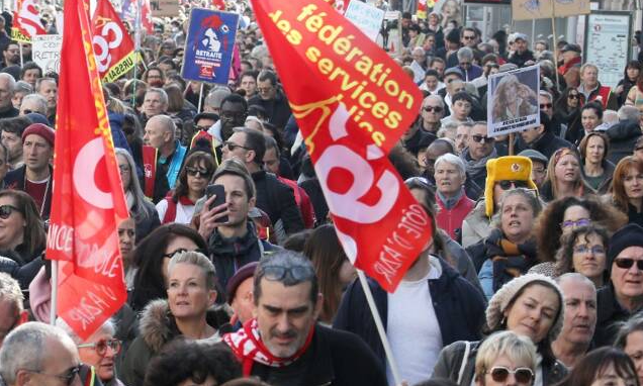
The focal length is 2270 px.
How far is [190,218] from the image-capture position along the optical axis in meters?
11.8

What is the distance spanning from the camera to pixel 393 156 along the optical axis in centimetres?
1178

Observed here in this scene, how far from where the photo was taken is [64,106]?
354 inches

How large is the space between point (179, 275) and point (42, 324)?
1.79 m

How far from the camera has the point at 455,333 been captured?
28.7 ft

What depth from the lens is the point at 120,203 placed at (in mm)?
8891

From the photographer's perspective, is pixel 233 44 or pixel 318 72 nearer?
pixel 318 72

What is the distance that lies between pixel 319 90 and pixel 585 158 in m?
5.94

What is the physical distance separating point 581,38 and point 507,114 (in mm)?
33973

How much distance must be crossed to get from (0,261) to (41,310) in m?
1.19

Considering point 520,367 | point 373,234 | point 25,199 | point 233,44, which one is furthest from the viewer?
point 233,44

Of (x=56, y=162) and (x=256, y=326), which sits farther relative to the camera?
(x=56, y=162)

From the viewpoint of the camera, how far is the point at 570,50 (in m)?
29.2

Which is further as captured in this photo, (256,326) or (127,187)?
(127,187)

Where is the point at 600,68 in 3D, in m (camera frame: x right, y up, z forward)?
(3.72, 1.66, 30.52)

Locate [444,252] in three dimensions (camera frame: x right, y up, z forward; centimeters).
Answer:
(54, -26, 1003)

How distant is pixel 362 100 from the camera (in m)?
8.93

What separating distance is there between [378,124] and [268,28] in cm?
60

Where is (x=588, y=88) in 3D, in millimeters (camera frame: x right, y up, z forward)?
(2967, 1160, 25368)

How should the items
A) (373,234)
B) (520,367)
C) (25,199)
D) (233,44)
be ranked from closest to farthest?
1. (520,367)
2. (373,234)
3. (25,199)
4. (233,44)

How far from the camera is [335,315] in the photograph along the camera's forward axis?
911 cm

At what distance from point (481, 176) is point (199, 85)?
785 cm

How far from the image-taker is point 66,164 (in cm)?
885
